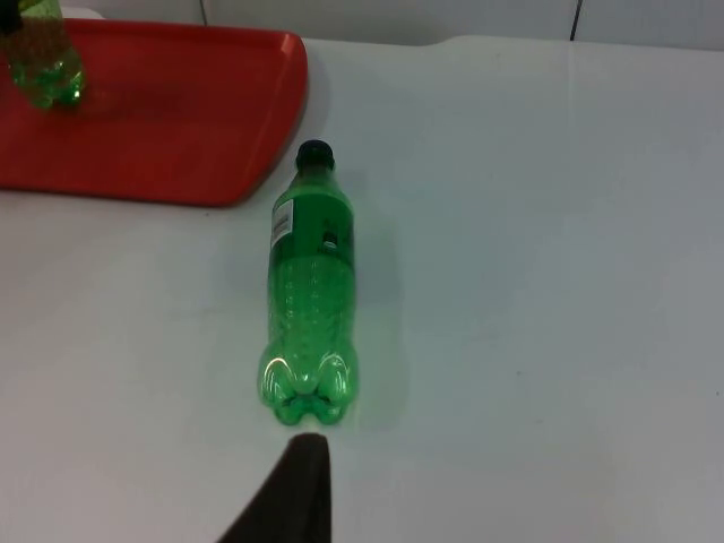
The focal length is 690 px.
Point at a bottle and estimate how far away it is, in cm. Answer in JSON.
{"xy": [308, 368], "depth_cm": 40.7}
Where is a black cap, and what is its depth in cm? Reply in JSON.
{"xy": [315, 153], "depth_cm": 54.6}
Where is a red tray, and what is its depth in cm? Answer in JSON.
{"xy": [187, 113], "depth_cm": 64.5}
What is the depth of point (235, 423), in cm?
44.1
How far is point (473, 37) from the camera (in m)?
0.73
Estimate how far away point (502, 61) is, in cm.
69.9
